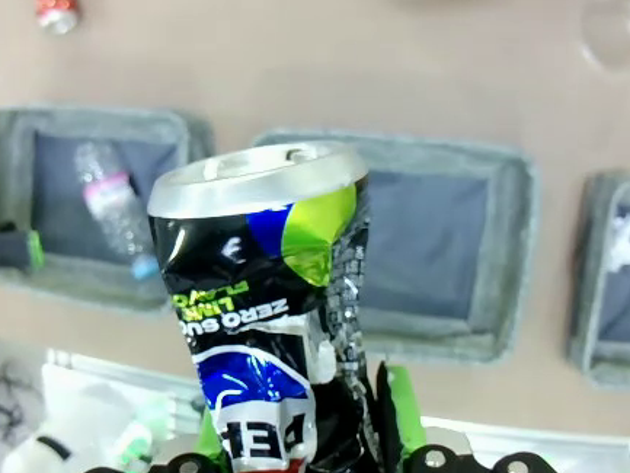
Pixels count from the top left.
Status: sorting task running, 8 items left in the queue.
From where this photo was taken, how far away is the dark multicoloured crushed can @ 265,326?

0.102 m

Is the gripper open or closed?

Closed around an object

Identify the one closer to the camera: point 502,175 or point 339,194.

Point 339,194

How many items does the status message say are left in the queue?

The status message says 8 items are left in the queue.

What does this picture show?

A gripper with green fingers holds up a crushed drink can above a table with grey fabric bins on it.

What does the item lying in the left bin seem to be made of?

Clear plastic

